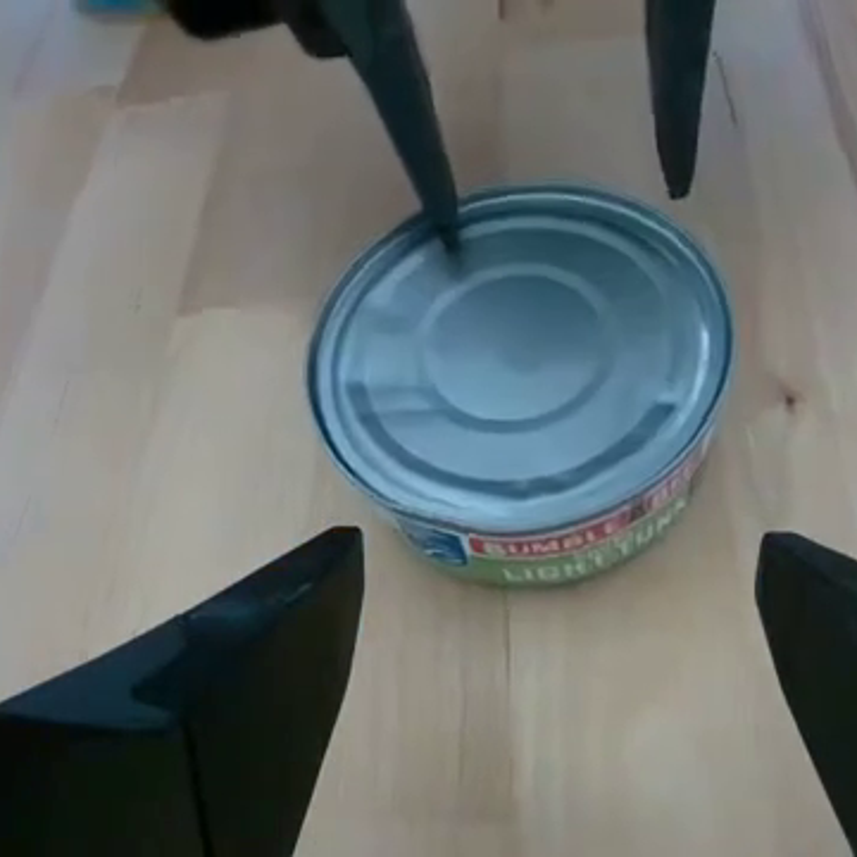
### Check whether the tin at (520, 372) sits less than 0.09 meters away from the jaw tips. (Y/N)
Y

